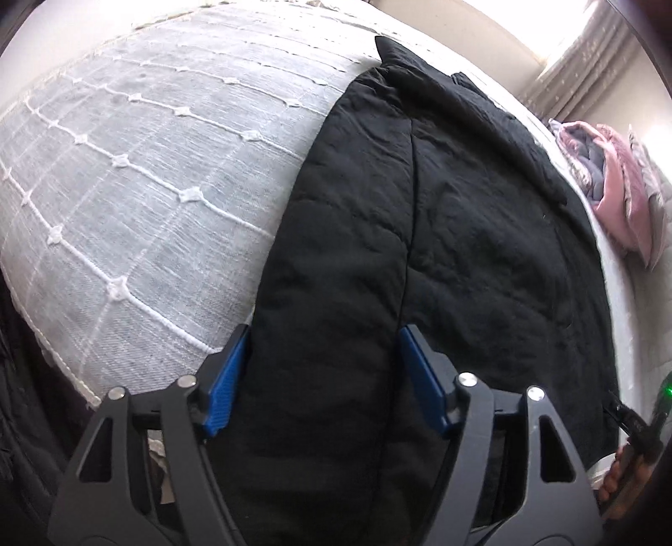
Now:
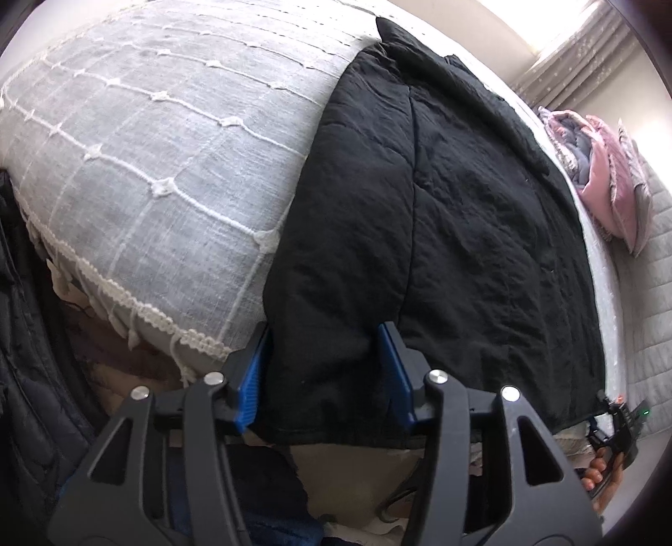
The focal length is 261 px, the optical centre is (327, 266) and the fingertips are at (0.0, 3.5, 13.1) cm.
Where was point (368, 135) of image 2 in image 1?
[351, 208]
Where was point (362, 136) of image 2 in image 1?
[341, 213]
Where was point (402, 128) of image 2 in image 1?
[398, 187]
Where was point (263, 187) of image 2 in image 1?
[222, 289]
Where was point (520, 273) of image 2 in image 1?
[531, 351]
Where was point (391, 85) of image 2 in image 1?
[390, 121]
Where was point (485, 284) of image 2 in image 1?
[488, 376]
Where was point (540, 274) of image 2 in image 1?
[555, 336]
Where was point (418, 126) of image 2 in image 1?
[418, 180]
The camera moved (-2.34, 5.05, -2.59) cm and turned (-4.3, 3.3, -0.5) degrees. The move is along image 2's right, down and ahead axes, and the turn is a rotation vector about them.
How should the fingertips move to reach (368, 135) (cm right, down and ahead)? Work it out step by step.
Same point in image 1: (351, 208)
Lens distortion: too large to triangulate
Depth by eye ≈ 16.6 cm
Right of the camera ≈ 2.9 cm
Down from the camera ≈ -9.3 cm
Offset = (right, down, depth) - fingertips = (2.9, -9.3, 16.6) - (0.0, 3.5, 13.1) = (2.9, -12.8, 3.5) cm
Would closing now pinch that exact spot? no
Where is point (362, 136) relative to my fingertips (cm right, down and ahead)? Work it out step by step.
Same point in image 1: (341, 213)
Lens distortion: too large to triangulate
Depth by eye ≈ 16.2 cm
Right of the camera ≈ 2.4 cm
Down from the camera ≈ -9.0 cm
Offset = (right, down, depth) - fingertips = (2.4, -9.0, 16.2) - (0.0, 3.5, 13.1) = (2.4, -12.5, 3.1) cm
Would closing now pinch that exact spot? no
